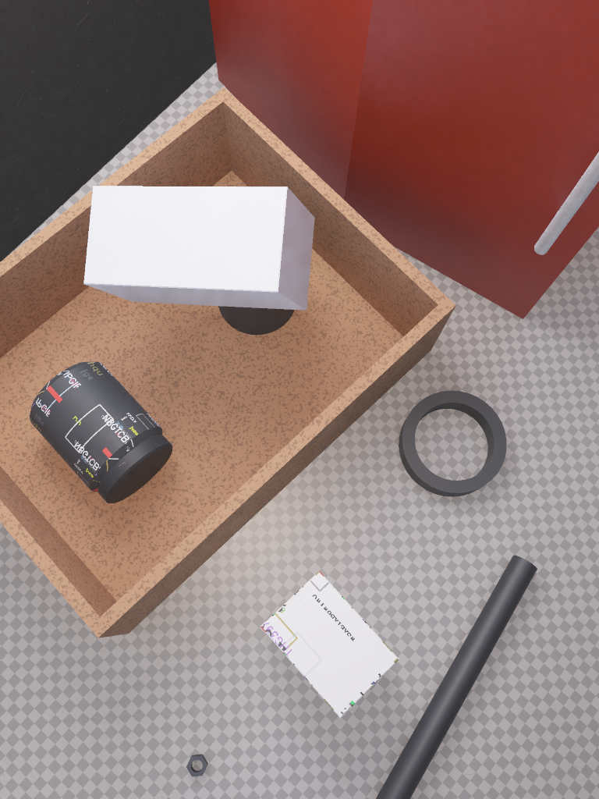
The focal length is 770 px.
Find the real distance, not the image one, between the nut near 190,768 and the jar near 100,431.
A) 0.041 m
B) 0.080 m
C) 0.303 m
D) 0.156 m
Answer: C) 0.303 m
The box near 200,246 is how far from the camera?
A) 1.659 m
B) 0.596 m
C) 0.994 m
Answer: B) 0.596 m
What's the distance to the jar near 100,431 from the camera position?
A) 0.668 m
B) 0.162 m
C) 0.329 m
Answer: A) 0.668 m
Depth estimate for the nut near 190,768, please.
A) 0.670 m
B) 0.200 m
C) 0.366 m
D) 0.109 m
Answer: A) 0.670 m
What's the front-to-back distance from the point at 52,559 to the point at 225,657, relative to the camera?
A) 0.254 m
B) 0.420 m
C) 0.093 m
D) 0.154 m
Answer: C) 0.093 m
